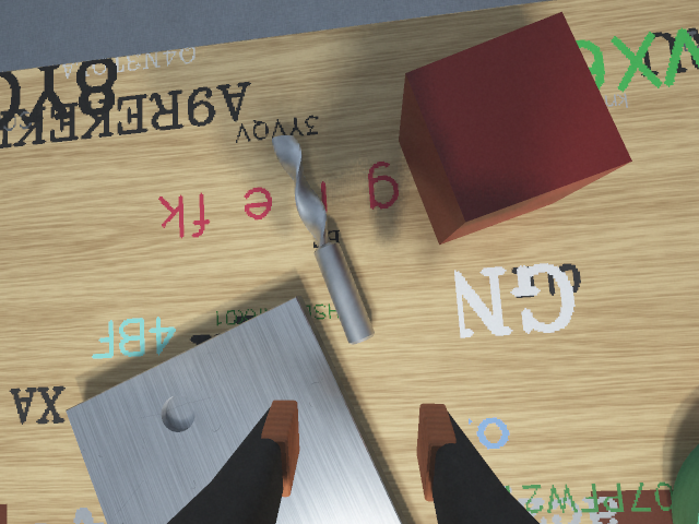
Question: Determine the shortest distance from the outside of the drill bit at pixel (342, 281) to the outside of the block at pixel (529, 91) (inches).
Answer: 1.6

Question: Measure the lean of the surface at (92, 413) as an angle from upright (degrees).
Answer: 90

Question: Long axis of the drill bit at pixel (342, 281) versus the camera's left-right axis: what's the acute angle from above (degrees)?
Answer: 68

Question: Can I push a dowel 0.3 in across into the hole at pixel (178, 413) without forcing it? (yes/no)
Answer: yes

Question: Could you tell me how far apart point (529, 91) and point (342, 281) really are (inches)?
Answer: 3.7

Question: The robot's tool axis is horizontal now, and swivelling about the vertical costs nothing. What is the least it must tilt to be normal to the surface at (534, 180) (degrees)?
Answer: 90

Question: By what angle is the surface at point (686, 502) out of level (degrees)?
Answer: 80

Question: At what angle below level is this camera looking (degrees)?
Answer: 83

